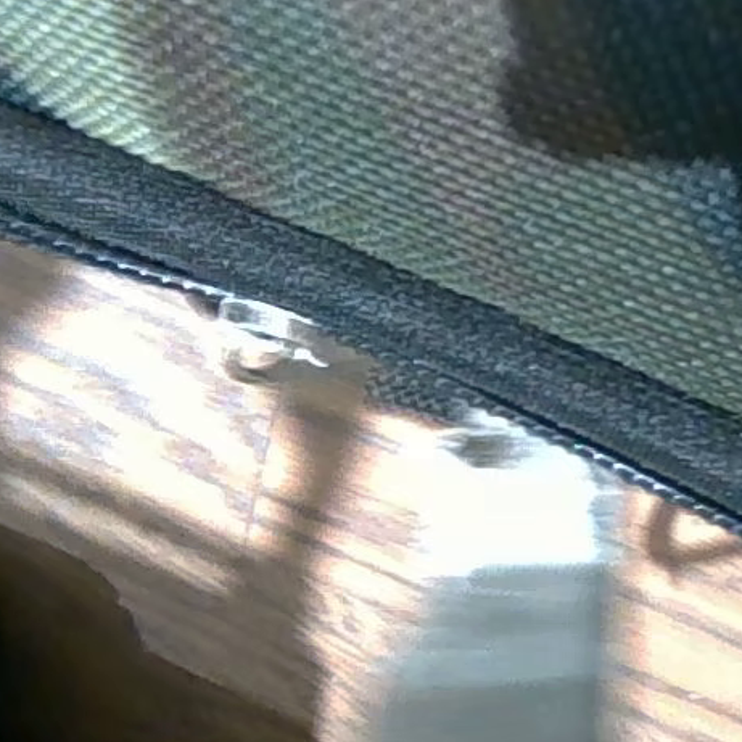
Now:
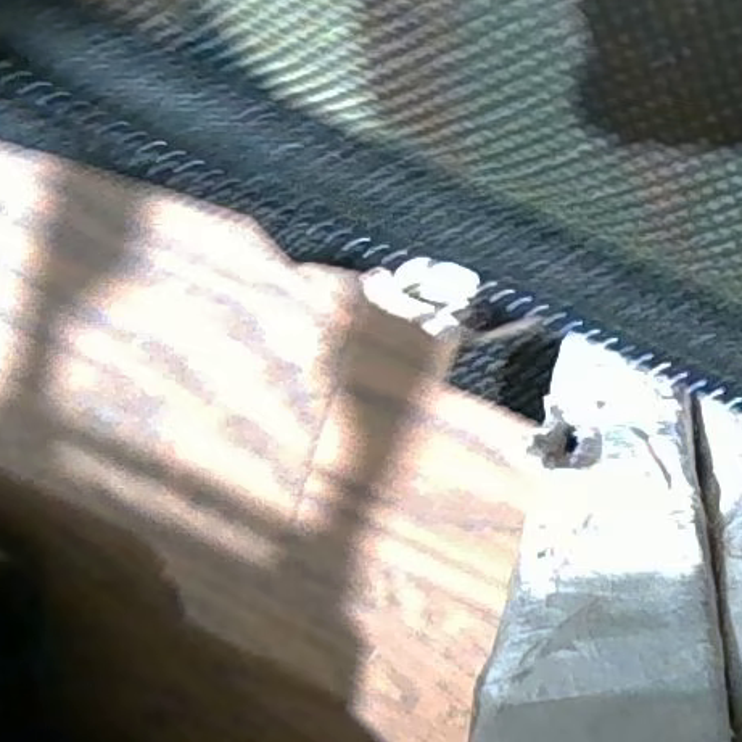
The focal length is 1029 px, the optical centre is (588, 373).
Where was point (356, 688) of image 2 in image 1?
[319, 715]
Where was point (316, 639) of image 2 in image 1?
[276, 666]
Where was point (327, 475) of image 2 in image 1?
[275, 499]
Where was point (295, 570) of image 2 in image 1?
[250, 596]
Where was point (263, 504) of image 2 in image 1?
[213, 530]
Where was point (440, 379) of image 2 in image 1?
[374, 397]
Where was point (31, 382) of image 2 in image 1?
out of view
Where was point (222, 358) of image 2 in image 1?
[163, 381]
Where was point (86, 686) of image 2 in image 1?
[47, 720]
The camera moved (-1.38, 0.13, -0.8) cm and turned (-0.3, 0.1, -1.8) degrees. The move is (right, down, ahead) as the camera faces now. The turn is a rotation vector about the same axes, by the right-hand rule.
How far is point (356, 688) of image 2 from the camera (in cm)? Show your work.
Match in image 1: (319, 715)
Lens distortion: small
With the camera's turn undone = (319, 715) rotated by (0.3, -0.1, 1.8) degrees = (307, 701)
Parallax in x = 307 - 356 = -49 px
Pixels from centre = 307 - 588 = -281 px
Depth = (focal length * move right - pixels from centre * move ahead) / parallax = (1029 * (-1.38) - (-281) * (-0.8)) / (-49) = (-1420.02 - 224.8) / (-49) = -1644.82 / (-49) = 33.6 cm
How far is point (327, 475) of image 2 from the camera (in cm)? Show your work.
Match in image 1: (275, 499)
Lens distortion: small
With the camera's turn undone = (275, 499) rotated by (0.3, -0.1, 1.8) degrees = (270, 484)
Parallax in x = 270 - 327 = -57 px
Pixels from centre = 270 - 588 = -318 px
Depth = (focal length * move right - pixels from centre * move ahead) / parallax = (1029 * (-1.38) - (-318) * (-0.8)) / (-57) = (-1420.02 - 254.4) / (-57) = -1674.42 / (-57) = 29.4 cm
